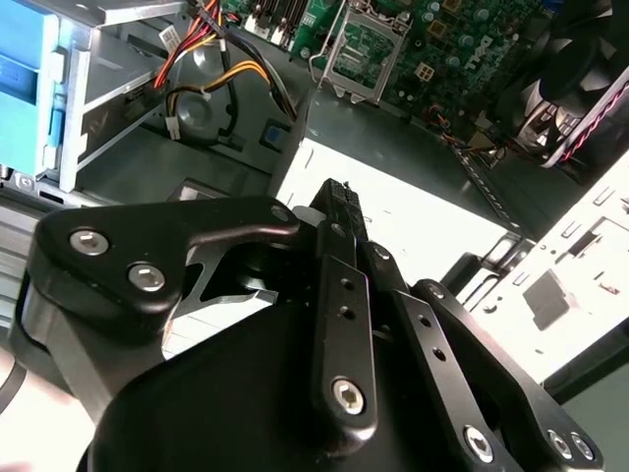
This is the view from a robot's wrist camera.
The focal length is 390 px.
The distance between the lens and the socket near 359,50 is 292 millimeters.
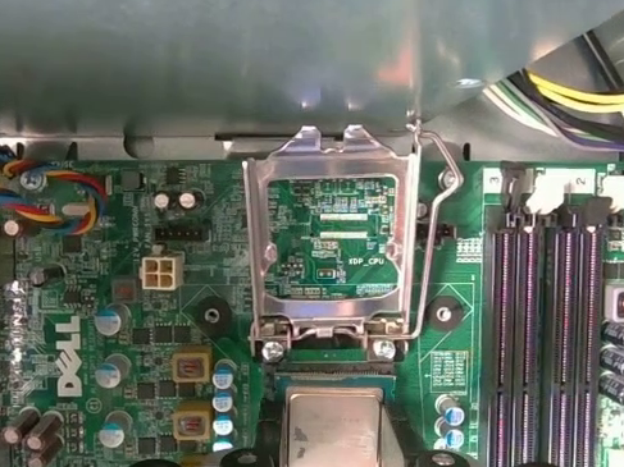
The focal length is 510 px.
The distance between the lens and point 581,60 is 174 millimeters.
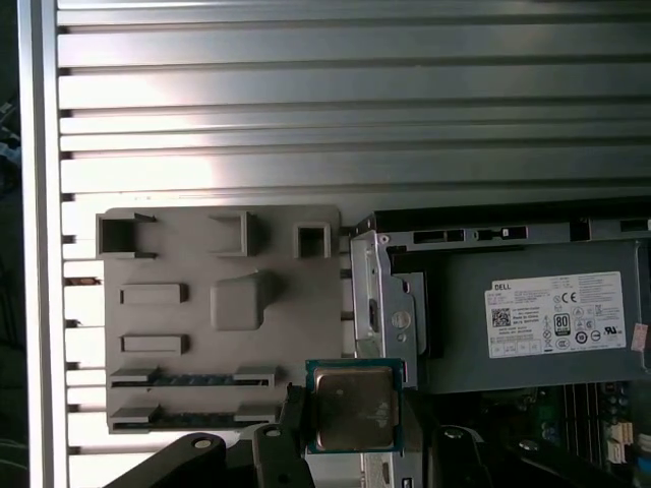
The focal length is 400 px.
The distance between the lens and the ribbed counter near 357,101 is 380 millimeters.
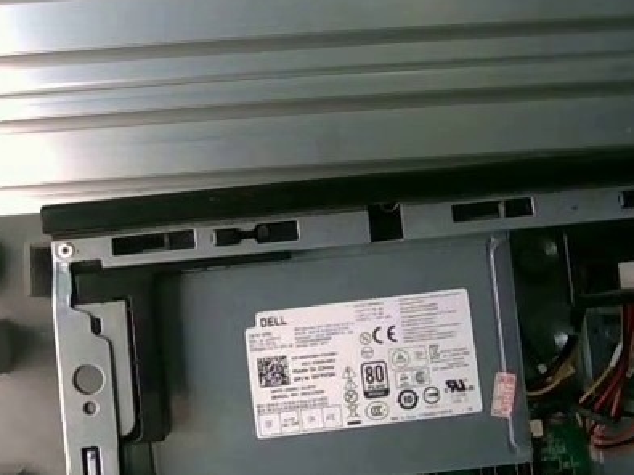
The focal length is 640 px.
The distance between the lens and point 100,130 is 370 millimeters.
